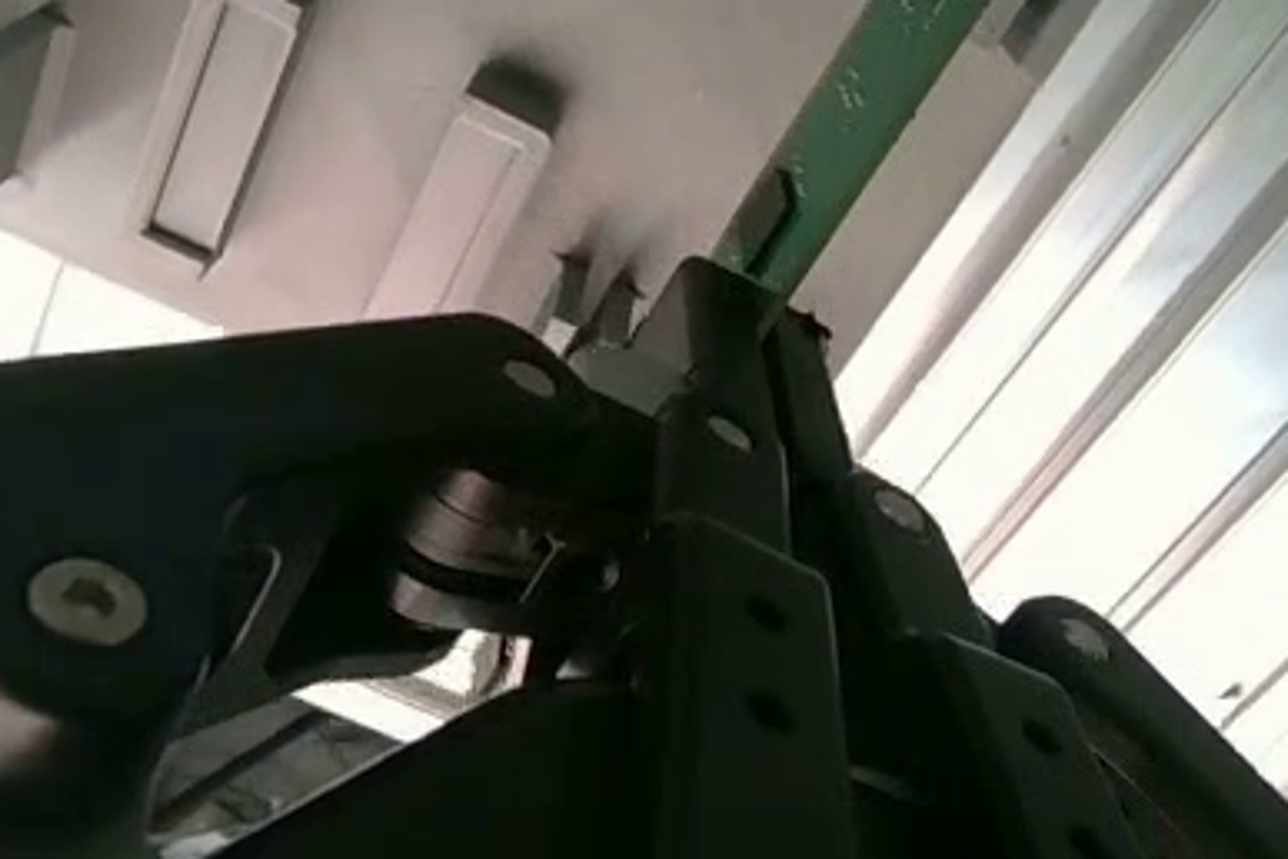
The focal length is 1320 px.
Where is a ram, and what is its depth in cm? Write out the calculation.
Pixel: (870, 78)
Edges: (850, 37), (930, 91)
Span in pixels = sqrt((930 - 850)^2 + (91 - 37)^2) = 97 px
Real span ≈ 1.2 cm
Depth = focal length * real span / span in pixels = 1320 * 1.2 / 97 = 16.3 cm
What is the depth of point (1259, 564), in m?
0.294
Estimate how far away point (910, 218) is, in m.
0.250
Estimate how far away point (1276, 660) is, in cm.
31.0
